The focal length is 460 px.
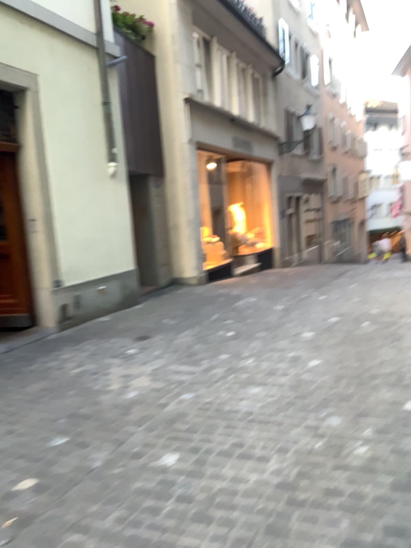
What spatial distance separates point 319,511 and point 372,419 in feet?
3.25

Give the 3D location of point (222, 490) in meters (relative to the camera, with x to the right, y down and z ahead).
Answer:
(0.09, 1.07, 2.20)

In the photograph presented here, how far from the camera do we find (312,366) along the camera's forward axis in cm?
391

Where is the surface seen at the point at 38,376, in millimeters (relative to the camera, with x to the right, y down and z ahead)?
(-1427, 935, 3943)

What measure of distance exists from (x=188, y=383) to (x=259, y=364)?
732 mm

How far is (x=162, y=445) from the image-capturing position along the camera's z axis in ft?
8.85

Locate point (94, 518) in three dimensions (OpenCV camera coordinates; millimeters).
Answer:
(-503, 1141, 2092)

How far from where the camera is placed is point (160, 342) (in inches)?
195

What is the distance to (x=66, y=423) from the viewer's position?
9.98 feet

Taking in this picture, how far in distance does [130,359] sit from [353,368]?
2.02 m

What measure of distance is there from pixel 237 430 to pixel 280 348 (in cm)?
180

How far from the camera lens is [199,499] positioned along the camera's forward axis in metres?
2.16

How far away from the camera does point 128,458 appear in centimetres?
258

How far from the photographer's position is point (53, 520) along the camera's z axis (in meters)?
2.10

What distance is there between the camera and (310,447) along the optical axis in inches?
99.5

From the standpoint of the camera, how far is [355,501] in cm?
205
